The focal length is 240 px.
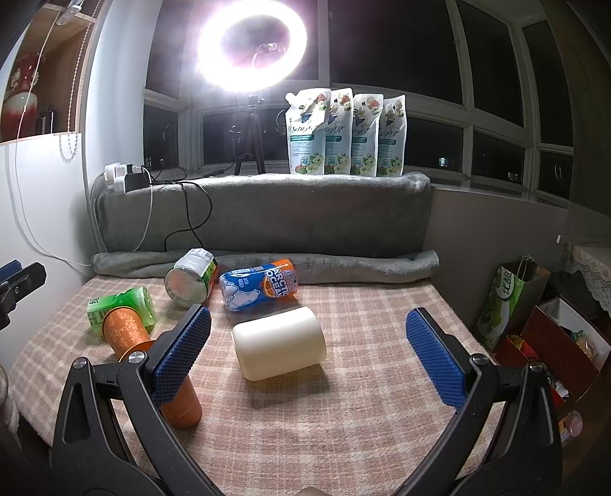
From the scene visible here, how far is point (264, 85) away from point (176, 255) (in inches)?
17.28

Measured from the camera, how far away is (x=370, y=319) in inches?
13.71

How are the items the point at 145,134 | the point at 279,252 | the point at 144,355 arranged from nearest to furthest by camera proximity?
the point at 144,355 < the point at 279,252 < the point at 145,134

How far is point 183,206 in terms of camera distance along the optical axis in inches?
17.69

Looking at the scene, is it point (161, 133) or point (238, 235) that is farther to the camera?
point (161, 133)

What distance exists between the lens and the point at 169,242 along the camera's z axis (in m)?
0.479

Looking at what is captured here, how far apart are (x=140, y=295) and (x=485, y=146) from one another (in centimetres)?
178.0

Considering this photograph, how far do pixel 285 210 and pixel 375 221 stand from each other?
18.3cm

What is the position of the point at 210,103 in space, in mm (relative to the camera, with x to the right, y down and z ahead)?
(-509, -730, 1023)

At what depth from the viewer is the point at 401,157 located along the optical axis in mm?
529

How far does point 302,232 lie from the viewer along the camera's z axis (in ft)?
1.548

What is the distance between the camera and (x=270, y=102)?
3.426ft

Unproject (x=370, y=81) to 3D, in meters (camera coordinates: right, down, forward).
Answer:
(0.344, -0.858, 1.017)

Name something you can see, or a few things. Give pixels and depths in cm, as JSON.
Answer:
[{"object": "grey blanket-covered ledge", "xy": [267, 213], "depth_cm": 45.8}, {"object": "cream cup", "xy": [279, 343], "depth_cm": 22.8}, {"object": "checked cloth", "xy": [363, 420], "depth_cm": 18.5}]

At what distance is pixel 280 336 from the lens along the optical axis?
23.3cm

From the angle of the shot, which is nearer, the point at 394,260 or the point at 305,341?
the point at 305,341

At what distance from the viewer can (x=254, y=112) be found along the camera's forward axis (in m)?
0.490

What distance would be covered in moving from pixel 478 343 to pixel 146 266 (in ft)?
2.156
